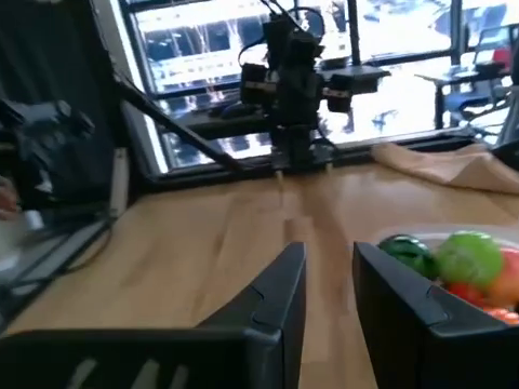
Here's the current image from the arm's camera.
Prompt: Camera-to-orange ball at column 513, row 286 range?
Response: 0.302 m

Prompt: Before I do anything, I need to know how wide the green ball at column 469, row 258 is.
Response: 0.056 m

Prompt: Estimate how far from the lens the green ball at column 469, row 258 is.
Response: 0.292 m

